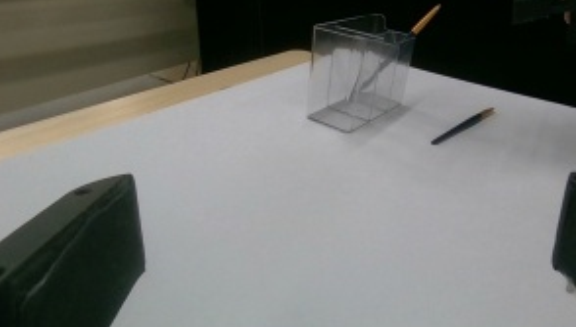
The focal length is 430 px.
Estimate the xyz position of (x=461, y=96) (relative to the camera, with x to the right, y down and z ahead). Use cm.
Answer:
(23.6, -9.1, 56.6)

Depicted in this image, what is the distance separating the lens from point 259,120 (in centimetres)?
45.8

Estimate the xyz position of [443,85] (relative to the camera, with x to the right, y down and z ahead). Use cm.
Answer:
(22.6, -11.4, 60.4)

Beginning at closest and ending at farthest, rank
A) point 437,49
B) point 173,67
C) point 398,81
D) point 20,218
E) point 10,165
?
1. point 20,218
2. point 10,165
3. point 398,81
4. point 437,49
5. point 173,67

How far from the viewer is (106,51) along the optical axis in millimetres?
1643

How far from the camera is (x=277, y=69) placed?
2.193 feet

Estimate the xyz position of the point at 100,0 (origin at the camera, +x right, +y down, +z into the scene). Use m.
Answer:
(-0.675, -0.589, 1.548)

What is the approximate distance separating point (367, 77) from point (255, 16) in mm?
1152

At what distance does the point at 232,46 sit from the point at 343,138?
3.760 feet

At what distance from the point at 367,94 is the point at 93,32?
1432 mm

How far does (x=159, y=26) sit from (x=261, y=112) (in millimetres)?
1514

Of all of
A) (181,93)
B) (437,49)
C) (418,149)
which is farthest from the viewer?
(437,49)

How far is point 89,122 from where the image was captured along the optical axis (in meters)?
0.475

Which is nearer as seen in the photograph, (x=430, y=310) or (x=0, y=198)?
(x=430, y=310)

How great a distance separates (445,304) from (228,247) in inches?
5.54

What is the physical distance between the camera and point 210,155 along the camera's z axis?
38.5 cm

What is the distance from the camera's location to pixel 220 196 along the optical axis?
0.332 meters

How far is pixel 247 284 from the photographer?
0.255 meters

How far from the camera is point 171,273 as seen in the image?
26.0 cm

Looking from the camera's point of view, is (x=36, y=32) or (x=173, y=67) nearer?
(x=36, y=32)

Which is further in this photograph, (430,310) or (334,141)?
(334,141)

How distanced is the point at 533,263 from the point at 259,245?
18.9 cm

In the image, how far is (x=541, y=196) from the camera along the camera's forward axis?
14.18 inches
